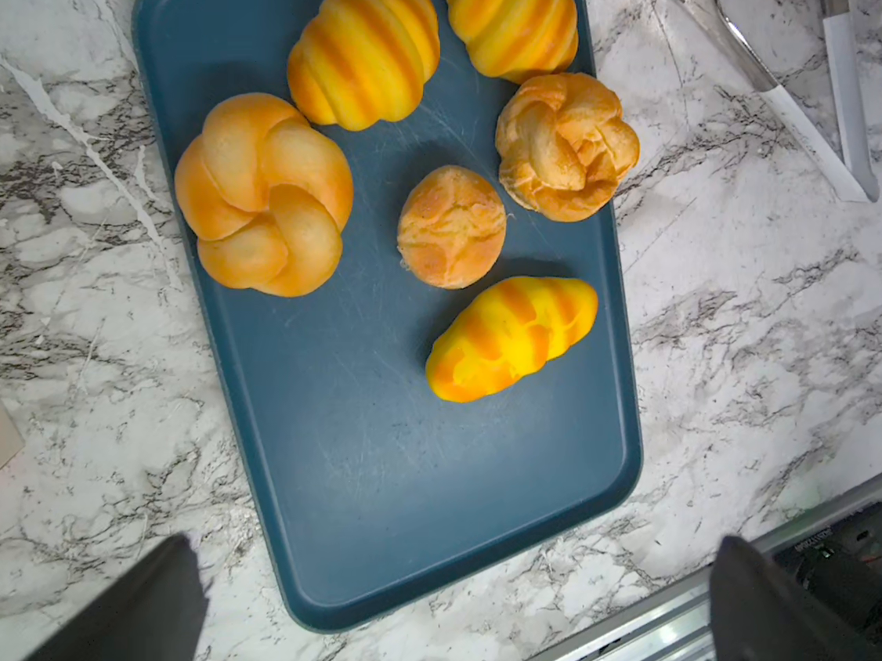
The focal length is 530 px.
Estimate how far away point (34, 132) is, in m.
0.261
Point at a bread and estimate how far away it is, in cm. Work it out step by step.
Position in the image: (263, 178)
Opposite edges: (240, 288), (283, 101)
Size in pixels = sqrt((283 - 240)^2 + (288 - 101)^2) = 192 px
True size: about 8.9 cm
Depth = focal length * true size / size in pixels = 530 * 8.9 / 192 = 24.6 cm
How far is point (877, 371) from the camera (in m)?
0.505
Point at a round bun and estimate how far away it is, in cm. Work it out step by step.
Position in the image: (565, 142)
Opposite edges: (507, 105), (617, 184)
Size in pixels = sqrt((617 - 507)^2 + (184 - 105)^2) = 135 px
True size: about 8.0 cm
Depth = focal length * true size / size in pixels = 530 * 8.0 / 135 = 31.4 cm
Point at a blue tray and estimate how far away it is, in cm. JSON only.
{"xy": [404, 487], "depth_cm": 34.7}
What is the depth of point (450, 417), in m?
0.352
